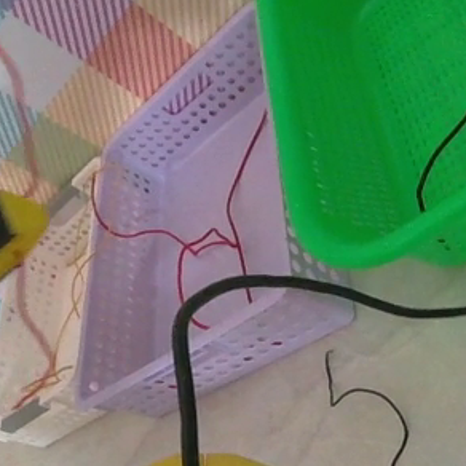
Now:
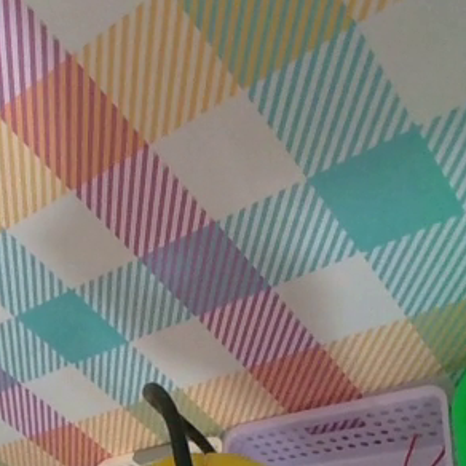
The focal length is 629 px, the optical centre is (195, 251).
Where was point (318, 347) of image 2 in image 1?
[132, 4]
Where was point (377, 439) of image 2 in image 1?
[230, 93]
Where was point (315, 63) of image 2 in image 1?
out of view
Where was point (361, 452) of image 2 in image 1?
[224, 116]
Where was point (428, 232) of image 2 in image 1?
out of view
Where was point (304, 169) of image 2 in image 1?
out of view
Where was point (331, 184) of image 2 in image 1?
out of view
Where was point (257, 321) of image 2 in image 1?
out of view
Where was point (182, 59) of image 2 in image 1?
out of view
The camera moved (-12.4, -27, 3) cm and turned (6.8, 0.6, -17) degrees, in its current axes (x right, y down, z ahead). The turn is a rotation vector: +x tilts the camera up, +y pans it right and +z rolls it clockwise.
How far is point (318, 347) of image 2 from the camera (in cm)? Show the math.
Same point in image 1: (132, 4)
Lens distortion: small
With the camera's turn undone = (132, 4) rotated by (-6.8, -0.6, 17) degrees = (189, 77)
Parallax in y = 77 − 347 = -270 px
Pixels from centre = 77 − 251 = -174 px
Depth = (focal length × move down − pixels from centre × move ahead) / parallax = (629 × (-27) − (-174) × 3) / (-270) = (-16983 − (-522)) / (-270) = -16461 / (-270) = 61.0 cm
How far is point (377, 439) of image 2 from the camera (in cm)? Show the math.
Same point in image 1: (230, 93)
Lens distortion: small
With the camera's turn undone = (230, 93) rotated by (-6.8, -0.6, 17) degrees = (256, 185)
Parallax in y = 185 − 439 = -254 px
Pixels from centre = 185 − 251 = -66 px
Depth = (focal length × move down − pixels from centre × move ahead) / parallax = (629 × (-27) − (-66) × 3) / (-254) = (-16983 − (-198)) / (-254) = -16785 / (-254) = 66.1 cm
